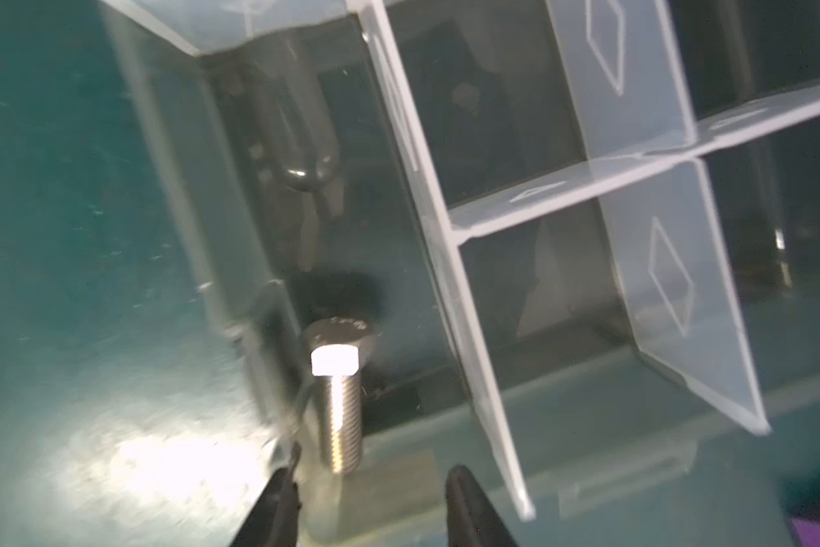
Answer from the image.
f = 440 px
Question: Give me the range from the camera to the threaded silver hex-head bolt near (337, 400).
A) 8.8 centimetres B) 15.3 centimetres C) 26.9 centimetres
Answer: B) 15.3 centimetres

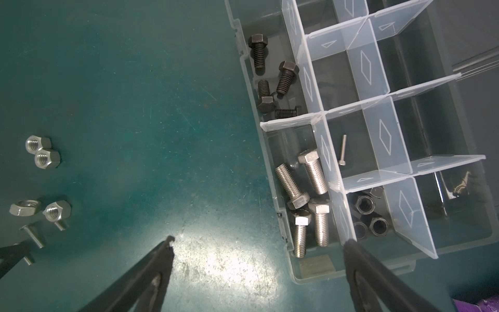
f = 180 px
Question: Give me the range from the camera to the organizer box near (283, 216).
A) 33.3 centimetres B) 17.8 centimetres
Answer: B) 17.8 centimetres

